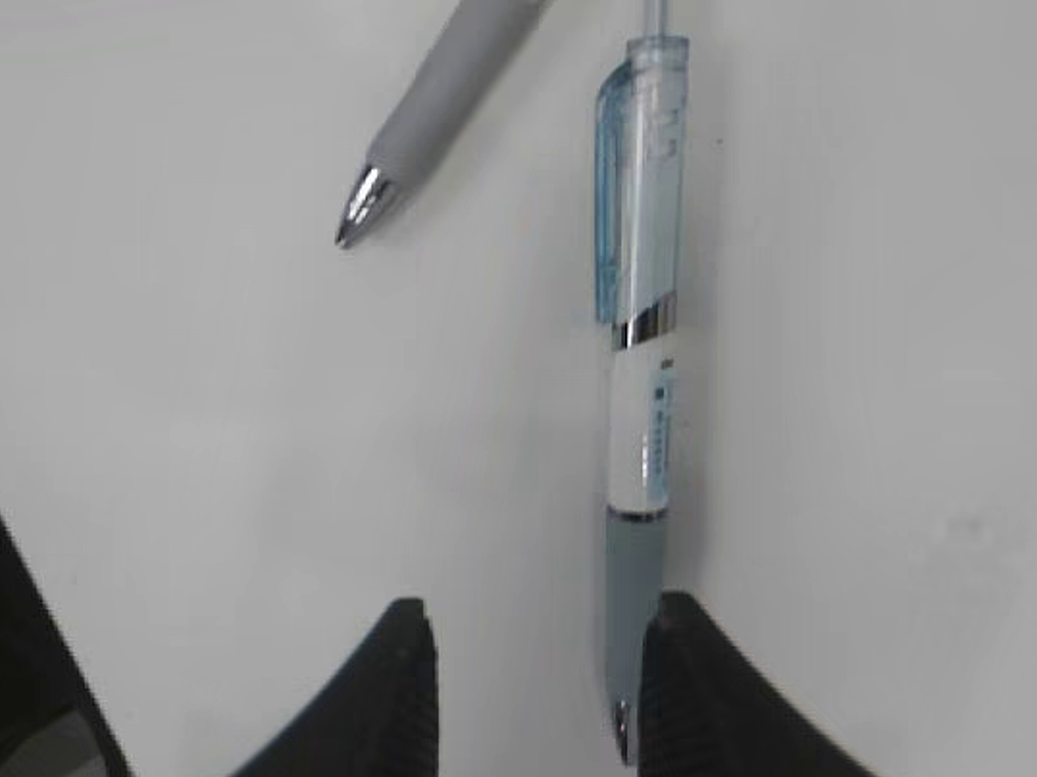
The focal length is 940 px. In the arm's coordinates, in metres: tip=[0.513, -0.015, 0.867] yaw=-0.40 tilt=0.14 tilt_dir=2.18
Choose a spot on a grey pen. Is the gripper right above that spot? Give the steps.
Grey pen: pixel (437, 124)
Spot straight below the gripper: (570, 427)
Gap right in the picture ≈ -0.025 m
Gap up in the picture ≈ 0.058 m
Picture right, in the arm's axes = (cos(yaw), sin(yaw)) = (cos(-0.40), sin(-0.40)) = (0.921, -0.389)
Picture up, in the arm's axes = (-sin(yaw), cos(yaw)) = (0.389, 0.921)
Move = gap right * picture right + gap up * picture up = -0.025 * (0.921, -0.389) + 0.058 * (0.389, 0.921) = (0.000, 0.063) m
Target = tip + move = (0.513, -0.015) + (0.000, 0.063) = (0.513, 0.048) m
Distance to move = sqrt(0.000^2 + 0.063^2) = 0.063 m
Lined up (within 0.02 m)? 0.063 >= 0.02, so no
